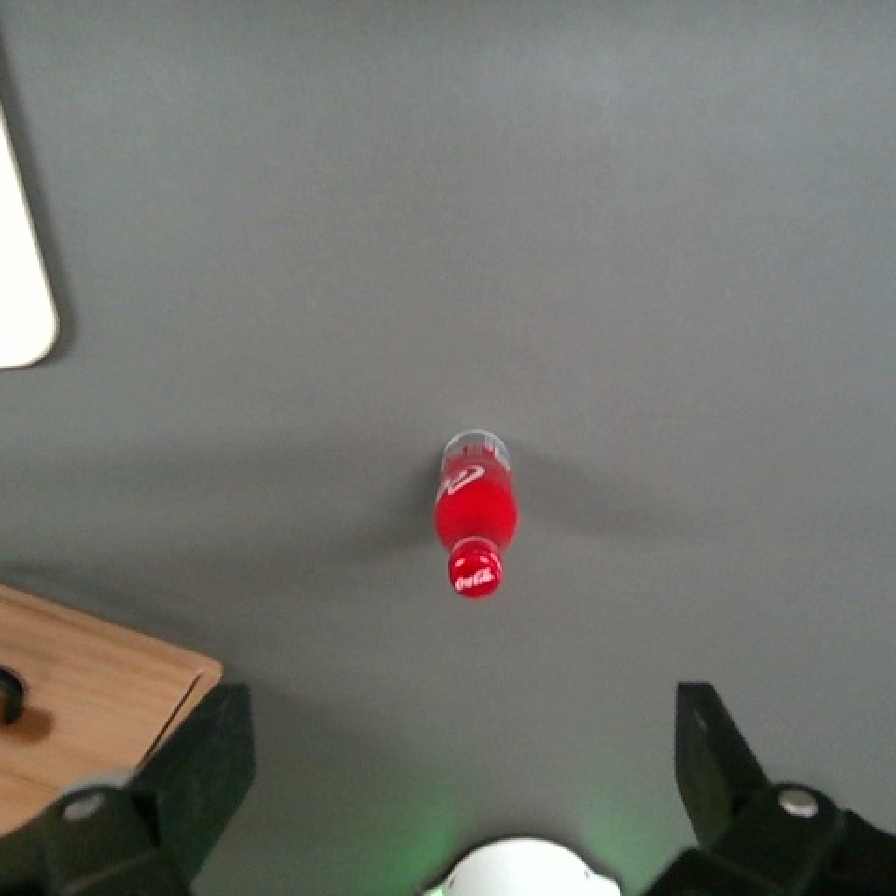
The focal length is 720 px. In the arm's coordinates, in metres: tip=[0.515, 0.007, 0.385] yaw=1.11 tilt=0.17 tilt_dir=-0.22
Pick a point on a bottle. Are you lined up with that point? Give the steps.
Bottle: at (475, 499)
Spot straight below the gripper: (467, 369)
Error right in the image ~ 0.004 m
Error up in the image ~ -0.056 m
Image right, in the arm's axes = (cos(yaw), sin(yaw)) = (cos(1.11), sin(1.11)) = (0.445, 0.896)
Image up, in the arm's axes = (-sin(yaw), cos(yaw)) = (-0.896, 0.445)
Move = error right * image right + error up * image up = 0.004 * (0.445, 0.896) + (-0.056) * (-0.896, 0.445) = (0.052, -0.021) m
New position = tip + move = (0.515, 0.007) + (0.052, -0.021) = (0.567, -0.014) m
Length of the move = sqrt(0.052**2 + (-0.021)**2) = 0.056 m
Lined up (within 0.02 m)? 0.056 >= 0.02, so no
